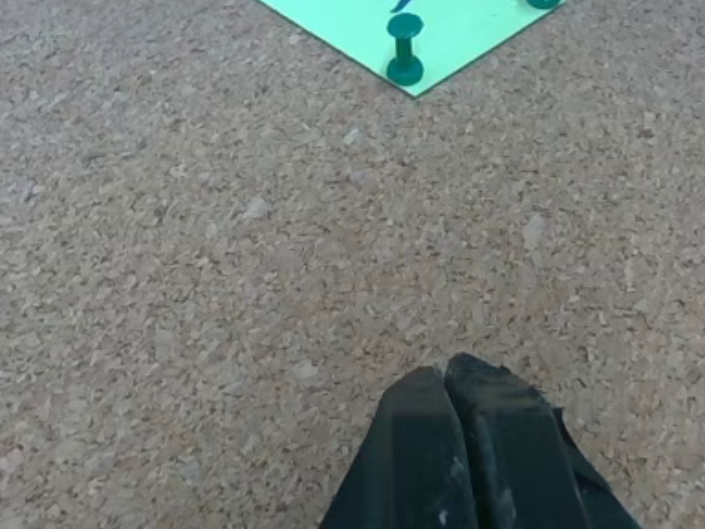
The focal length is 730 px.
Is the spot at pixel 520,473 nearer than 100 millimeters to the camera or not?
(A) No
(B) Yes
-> (B)
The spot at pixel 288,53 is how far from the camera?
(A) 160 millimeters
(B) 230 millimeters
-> (A)
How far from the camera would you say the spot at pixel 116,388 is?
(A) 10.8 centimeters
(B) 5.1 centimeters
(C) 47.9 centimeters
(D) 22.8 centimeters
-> (A)
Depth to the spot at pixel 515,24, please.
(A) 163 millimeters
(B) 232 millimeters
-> (A)
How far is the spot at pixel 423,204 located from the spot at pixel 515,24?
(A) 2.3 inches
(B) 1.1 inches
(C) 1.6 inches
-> (A)
